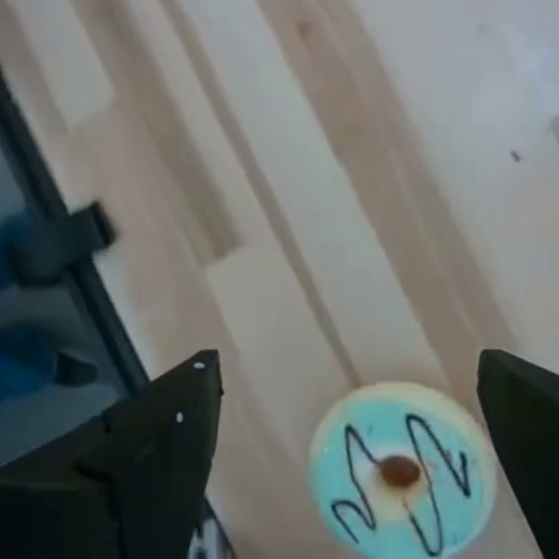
**Question:** Are the jaws located right of the black squiggle at (x=413, y=420) in this frame?
**Answer:** No

**Question:** With fingertips that can travel 0.097 meters in a straight line, would the gripper manage to reach the blue frosted donut at (x=402, y=458)?
**Answer:** No

